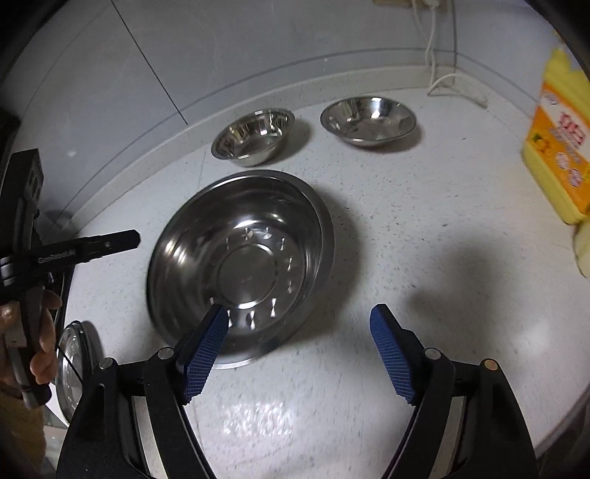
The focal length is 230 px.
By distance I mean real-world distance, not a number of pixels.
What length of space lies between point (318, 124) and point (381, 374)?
33.7cm

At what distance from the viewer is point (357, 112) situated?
279 mm

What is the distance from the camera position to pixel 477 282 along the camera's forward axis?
0.156m

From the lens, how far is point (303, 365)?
166 mm

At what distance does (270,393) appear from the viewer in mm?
159

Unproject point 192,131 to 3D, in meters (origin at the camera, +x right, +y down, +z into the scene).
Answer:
(-0.197, -0.220, 0.352)

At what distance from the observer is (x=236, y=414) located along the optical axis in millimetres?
154

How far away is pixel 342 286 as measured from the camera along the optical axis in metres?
0.190

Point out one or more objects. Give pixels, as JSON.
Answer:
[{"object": "yellow detergent bottle", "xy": [561, 147]}]

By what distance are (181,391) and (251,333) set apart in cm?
12.0

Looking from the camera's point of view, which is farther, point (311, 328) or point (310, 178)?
point (310, 178)

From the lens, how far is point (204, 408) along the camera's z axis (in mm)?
161

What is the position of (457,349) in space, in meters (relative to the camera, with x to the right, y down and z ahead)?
(0.131, 0.082, 0.137)

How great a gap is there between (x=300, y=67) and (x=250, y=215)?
0.964 feet

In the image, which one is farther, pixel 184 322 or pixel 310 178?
pixel 310 178

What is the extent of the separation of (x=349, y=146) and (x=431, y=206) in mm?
135

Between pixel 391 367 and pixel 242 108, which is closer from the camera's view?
pixel 391 367

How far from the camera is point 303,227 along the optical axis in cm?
19.5
